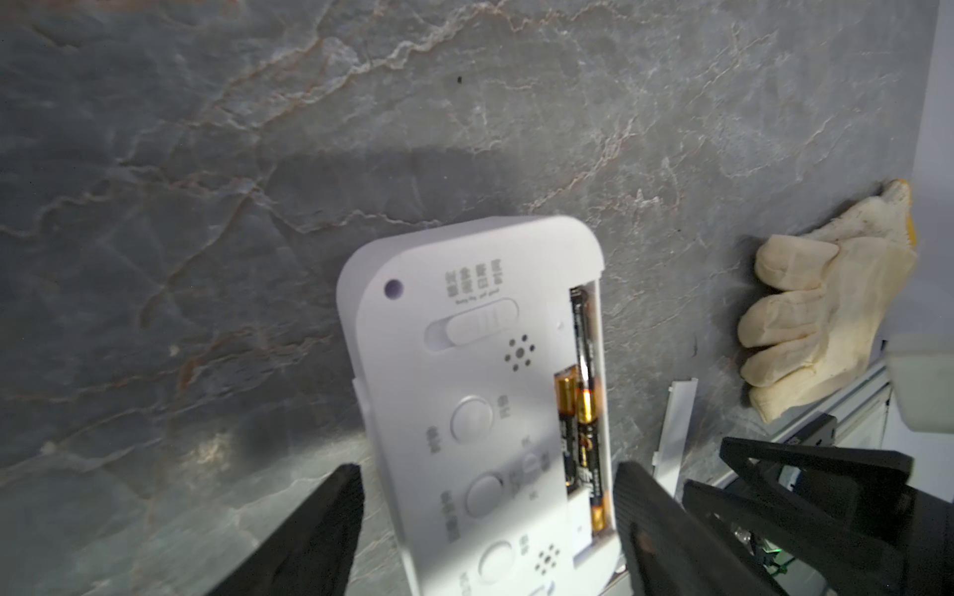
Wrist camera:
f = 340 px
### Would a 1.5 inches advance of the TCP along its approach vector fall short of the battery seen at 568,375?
No.

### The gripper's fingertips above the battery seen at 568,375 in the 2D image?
No.

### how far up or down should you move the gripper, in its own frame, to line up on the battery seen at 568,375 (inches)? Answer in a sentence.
The battery seen at 568,375 is 0.8 inches up.

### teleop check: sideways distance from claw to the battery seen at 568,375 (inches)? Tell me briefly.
1.0 inches to the right, more or less.

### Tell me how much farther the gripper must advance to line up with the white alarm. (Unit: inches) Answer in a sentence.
That'd be 0.4 inches.

